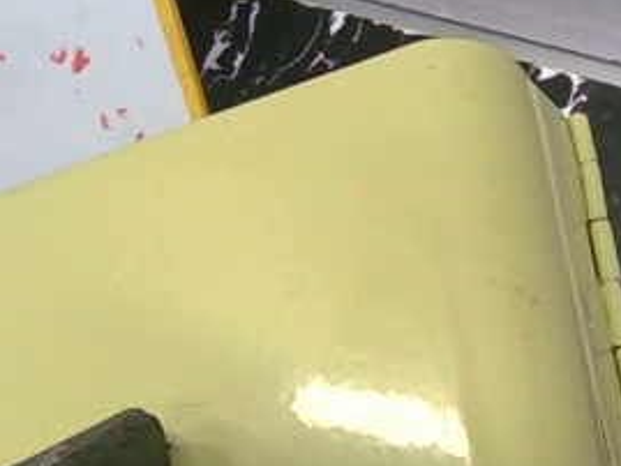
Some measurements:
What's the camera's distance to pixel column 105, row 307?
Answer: About 17.4 centimeters from the camera.
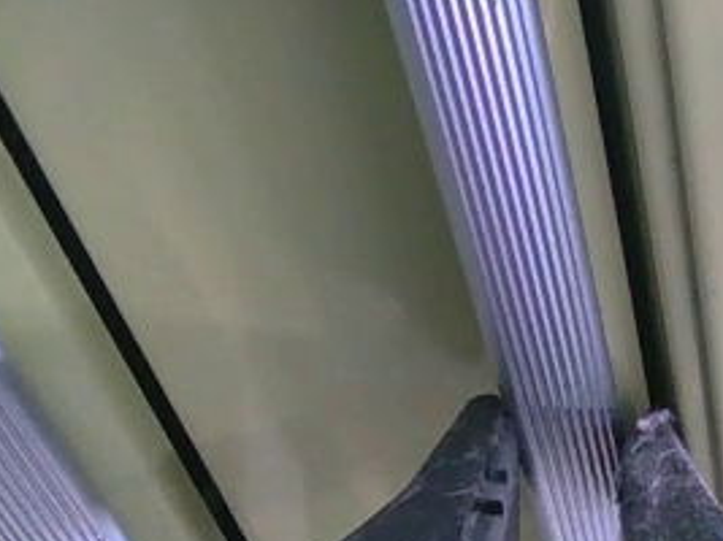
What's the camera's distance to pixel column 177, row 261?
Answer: About 14.0 centimeters from the camera.
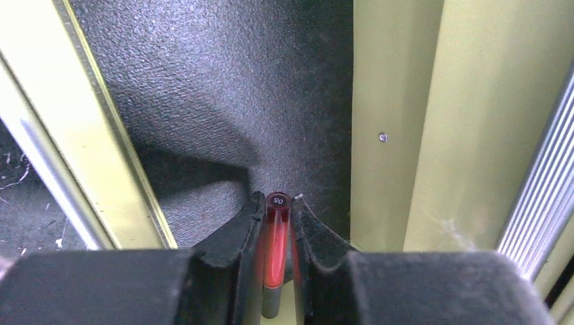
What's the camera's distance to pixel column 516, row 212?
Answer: About 8.9 centimeters from the camera.
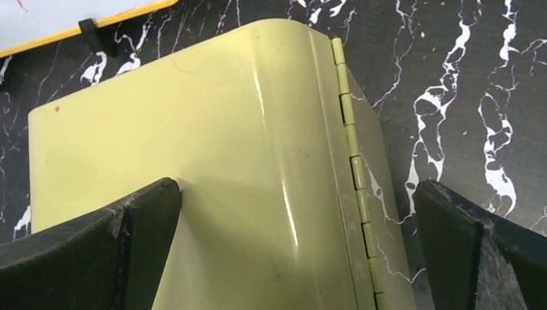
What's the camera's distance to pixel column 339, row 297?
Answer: About 13.2 centimeters from the camera.
